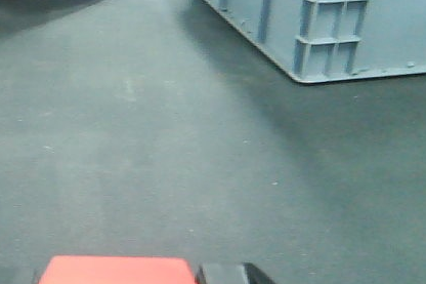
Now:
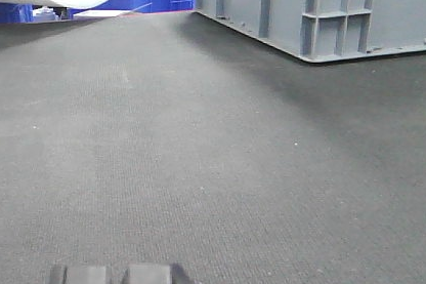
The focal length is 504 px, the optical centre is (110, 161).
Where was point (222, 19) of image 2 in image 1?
[224, 12]
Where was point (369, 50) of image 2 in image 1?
[355, 72]
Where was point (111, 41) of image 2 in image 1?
[116, 32]
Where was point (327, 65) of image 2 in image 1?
[315, 85]
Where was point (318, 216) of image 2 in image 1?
[283, 268]
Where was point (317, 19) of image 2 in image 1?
[309, 45]
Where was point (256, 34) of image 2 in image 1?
[254, 37]
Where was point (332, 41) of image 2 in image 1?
[322, 63]
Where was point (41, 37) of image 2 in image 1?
[48, 19]
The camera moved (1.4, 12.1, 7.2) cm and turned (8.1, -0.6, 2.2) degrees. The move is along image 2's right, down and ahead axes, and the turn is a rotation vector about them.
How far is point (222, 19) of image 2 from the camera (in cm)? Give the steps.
Match in image 1: (224, 12)
Lens distortion: small
With the camera's turn undone = (224, 12) rotated by (-8.1, 0.6, -2.2) degrees = (222, 82)
Shift in y = 82 - 19 = 63 px
Pixels from centre = 82 - 161 = -79 px
Depth = (focal length × move down - pixels from centre × move ahead) / shift = (504 × 12.1 - (-79) × 7.2) / 63 = (6098.4 - (-568.8)) / 63 = 6667.2 / 63 = 105.8 cm
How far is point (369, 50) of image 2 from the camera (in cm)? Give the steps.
Match in image 1: (355, 72)
Lens distortion: small
With the camera's turn undone = (355, 72) rotated by (-8.1, 0.6, -2.2) degrees = (355, 135)
Shift in y = 135 - 50 = 85 px
Pixels from centre = 135 - 161 = -26 px
Depth = (focal length × move down - pixels from centre × move ahead) / shift = (504 × 12.1 - (-26) × 7.2) / 85 = (6098.4 - (-187.2)) / 85 = 6285.6 / 85 = 73.9 cm
